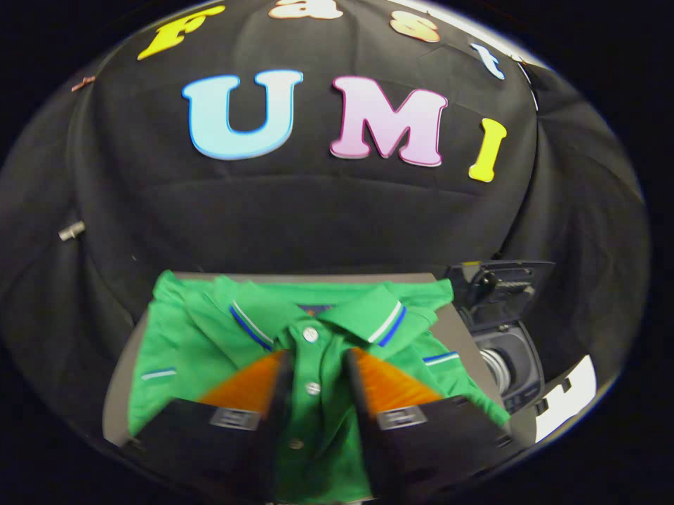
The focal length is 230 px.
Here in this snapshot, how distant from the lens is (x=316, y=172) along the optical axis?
624 millimetres

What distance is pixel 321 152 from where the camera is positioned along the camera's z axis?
0.589 metres

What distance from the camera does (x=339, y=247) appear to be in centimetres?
80.8

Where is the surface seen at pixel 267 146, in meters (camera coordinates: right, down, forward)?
(-0.181, -0.329, 0.539)

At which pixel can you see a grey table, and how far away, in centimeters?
(459, 337), 21.3 centimeters

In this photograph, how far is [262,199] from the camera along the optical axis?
24.87 inches

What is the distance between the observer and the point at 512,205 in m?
0.820

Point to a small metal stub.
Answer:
(71,230)

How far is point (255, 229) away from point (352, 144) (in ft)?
1.367

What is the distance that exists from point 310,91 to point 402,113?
0.895 feet

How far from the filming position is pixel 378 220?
2.520 ft

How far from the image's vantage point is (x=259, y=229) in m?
0.687

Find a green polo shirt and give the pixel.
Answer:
(196, 337)

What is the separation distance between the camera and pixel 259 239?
0.710m

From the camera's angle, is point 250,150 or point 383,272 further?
point 383,272

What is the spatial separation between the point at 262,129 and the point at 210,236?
0.407 meters

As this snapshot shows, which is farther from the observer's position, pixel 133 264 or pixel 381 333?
pixel 133 264

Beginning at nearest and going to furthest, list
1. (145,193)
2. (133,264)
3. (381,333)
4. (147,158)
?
(381,333)
(147,158)
(145,193)
(133,264)

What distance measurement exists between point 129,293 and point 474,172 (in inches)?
59.35

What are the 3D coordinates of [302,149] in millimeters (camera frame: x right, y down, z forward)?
(-88, -327, 571)

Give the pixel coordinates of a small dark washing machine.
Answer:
(515, 351)
